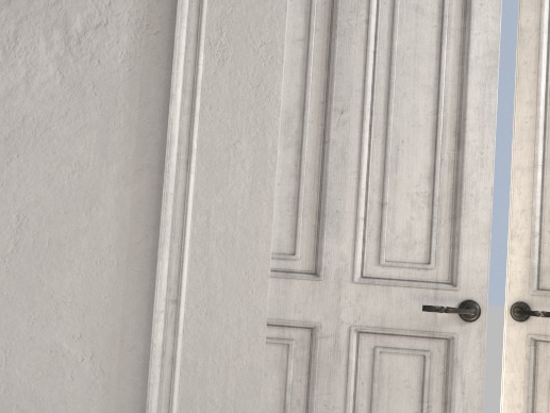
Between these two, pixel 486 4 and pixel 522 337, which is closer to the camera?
pixel 486 4

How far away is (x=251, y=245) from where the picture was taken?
348 cm

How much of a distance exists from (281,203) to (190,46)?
689 mm

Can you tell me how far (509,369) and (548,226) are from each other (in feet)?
1.92

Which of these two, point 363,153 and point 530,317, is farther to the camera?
point 530,317

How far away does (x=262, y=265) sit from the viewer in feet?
11.4

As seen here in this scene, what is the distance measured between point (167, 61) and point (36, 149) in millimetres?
608

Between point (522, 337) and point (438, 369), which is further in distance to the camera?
point (522, 337)

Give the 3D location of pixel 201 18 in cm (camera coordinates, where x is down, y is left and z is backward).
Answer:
(-71, 28, -355)

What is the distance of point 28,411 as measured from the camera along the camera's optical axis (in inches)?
139

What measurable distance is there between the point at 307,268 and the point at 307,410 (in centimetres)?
51

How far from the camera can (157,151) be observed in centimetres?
354

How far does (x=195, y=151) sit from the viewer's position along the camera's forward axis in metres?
3.52

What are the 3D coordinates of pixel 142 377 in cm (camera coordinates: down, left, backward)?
(63, 49, -349)

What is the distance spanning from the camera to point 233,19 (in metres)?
3.55

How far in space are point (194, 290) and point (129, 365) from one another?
370 millimetres

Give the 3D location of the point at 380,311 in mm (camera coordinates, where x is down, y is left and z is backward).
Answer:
(378, -380, -3440)

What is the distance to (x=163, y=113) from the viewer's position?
355 centimetres

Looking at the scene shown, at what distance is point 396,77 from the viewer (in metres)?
3.52

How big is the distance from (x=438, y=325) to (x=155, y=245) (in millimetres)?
1075

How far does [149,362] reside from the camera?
3.49 m
